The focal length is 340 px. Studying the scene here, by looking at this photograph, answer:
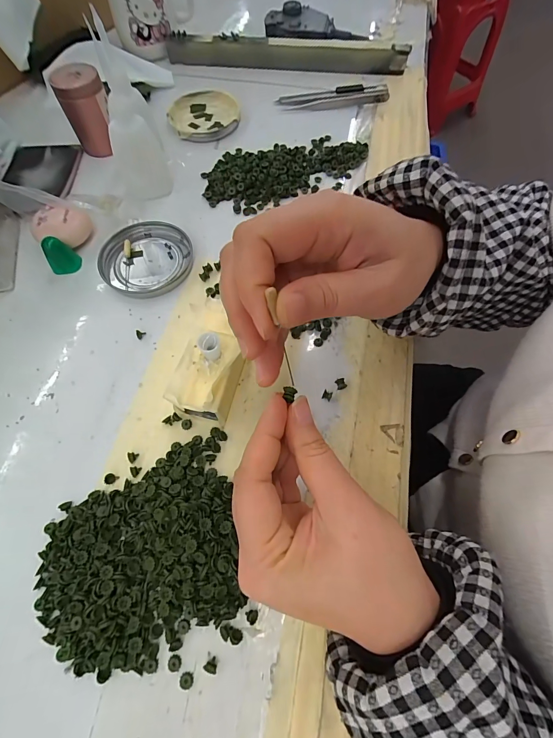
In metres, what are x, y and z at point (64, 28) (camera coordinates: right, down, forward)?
(-0.277, -0.446, 0.449)

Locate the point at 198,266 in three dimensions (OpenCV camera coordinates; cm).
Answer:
(-6.9, -9.0, 29.9)

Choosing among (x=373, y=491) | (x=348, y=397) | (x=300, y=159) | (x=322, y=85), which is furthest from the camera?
(x=322, y=85)

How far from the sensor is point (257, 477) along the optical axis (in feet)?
0.503

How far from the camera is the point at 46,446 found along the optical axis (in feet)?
0.781

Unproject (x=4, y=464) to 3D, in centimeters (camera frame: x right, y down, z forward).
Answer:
(-18.6, 6.5, 23.4)

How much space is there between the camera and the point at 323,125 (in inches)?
16.41

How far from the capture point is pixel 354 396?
0.251m

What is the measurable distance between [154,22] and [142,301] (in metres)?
0.385

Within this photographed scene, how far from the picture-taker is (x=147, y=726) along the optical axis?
0.579 ft

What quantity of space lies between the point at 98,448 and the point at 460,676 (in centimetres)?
22.7

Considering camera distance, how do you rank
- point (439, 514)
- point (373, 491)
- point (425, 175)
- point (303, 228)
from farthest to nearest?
1. point (439, 514)
2. point (373, 491)
3. point (425, 175)
4. point (303, 228)

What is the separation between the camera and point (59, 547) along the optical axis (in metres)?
0.206

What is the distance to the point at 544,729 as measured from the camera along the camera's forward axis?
0.147 m

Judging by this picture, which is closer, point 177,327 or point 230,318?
point 230,318

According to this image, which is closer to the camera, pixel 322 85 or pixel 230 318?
pixel 230 318

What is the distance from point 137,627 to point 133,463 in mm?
91

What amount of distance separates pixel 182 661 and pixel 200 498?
84 mm

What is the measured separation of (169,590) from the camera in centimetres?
19.3

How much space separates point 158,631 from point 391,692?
5.02 inches

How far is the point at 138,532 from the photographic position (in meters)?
0.209

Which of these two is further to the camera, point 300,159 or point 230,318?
point 300,159

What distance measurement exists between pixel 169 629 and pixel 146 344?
0.615 ft
